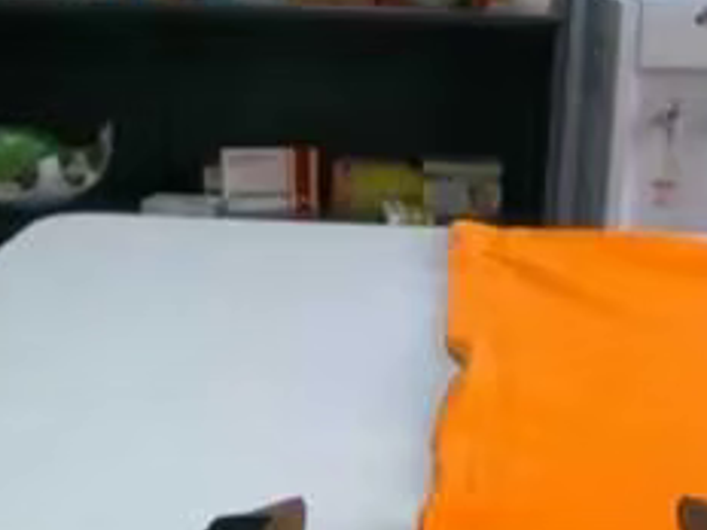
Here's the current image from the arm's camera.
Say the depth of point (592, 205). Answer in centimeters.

165.0 centimeters

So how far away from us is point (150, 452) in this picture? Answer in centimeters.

40.6 centimeters

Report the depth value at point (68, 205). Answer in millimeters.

1832 millimeters

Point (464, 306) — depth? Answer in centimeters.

53.7 centimeters

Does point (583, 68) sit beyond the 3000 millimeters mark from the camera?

no

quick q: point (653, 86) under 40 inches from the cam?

no

